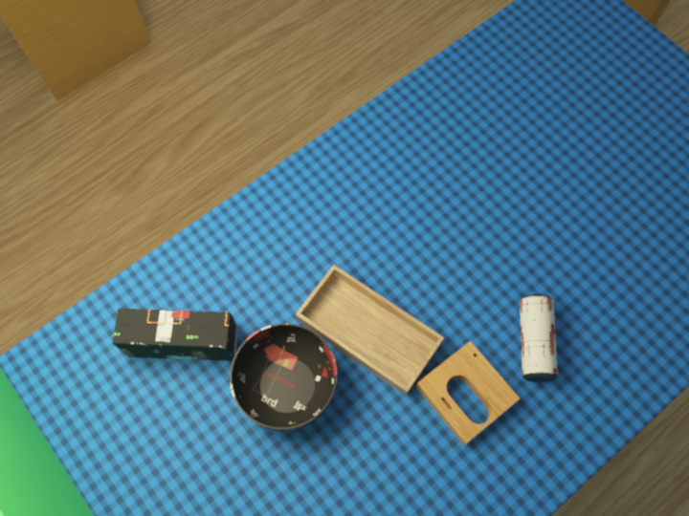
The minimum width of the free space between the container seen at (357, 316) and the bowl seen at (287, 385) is 2.0 centimeters.
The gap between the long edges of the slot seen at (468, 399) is 4.0 centimeters.
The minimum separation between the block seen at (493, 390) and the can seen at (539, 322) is 2.8 centimeters.
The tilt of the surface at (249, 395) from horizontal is 51 degrees.
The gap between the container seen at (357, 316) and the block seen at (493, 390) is 0.5 centimeters.
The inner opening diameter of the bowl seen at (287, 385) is 15.6 centimeters.
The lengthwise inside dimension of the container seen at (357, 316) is 20.5 centimeters.
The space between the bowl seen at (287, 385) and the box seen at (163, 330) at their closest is 1.5 centimeters.
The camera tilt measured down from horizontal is 68 degrees.
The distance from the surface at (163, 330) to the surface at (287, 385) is 21.5 centimeters.
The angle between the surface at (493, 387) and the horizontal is 0 degrees.
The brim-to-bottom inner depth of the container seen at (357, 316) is 3.1 centimeters.
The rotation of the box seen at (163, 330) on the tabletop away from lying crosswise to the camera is 2 degrees.
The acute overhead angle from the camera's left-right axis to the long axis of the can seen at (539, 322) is 86 degrees.
